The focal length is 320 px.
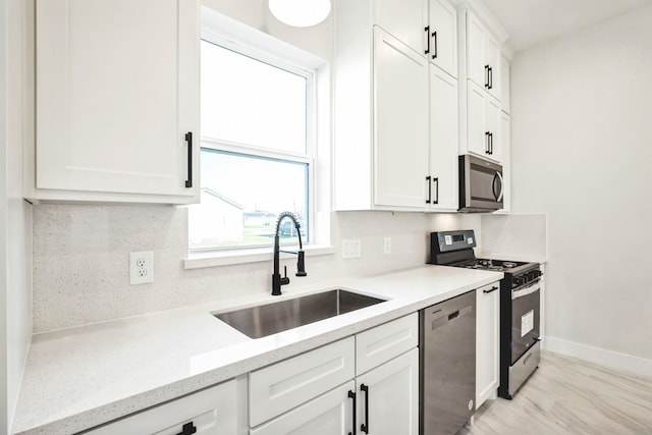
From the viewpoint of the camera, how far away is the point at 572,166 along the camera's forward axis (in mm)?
2891

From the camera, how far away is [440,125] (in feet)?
7.17

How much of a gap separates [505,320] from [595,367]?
4.15 ft

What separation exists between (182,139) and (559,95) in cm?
333

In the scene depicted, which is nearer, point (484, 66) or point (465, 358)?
point (465, 358)

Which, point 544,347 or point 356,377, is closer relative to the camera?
point 356,377

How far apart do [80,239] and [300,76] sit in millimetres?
1454

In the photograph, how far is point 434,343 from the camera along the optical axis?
1.55 m

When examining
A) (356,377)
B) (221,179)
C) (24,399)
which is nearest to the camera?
(24,399)

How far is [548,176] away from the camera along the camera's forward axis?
3027 millimetres

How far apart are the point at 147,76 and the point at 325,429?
1.28 meters

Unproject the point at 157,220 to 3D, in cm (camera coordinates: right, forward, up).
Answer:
(-67, 129, -1)

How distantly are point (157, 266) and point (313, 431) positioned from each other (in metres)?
0.84

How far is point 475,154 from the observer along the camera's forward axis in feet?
8.10

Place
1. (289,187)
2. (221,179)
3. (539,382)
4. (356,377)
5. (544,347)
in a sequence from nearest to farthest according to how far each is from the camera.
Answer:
(356,377) < (221,179) < (289,187) < (539,382) < (544,347)

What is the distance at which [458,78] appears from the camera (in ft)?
7.73

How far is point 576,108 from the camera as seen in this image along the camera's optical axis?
9.42 ft

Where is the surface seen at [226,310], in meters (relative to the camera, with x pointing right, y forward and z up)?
(-0.41, 1.35, -0.39)

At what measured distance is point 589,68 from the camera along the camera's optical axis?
280 cm

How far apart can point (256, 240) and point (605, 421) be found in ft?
7.83

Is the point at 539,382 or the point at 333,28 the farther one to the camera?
the point at 539,382

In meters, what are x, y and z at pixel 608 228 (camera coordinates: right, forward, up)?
(2.35, 2.70, -0.09)

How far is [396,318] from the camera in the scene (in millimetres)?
1354
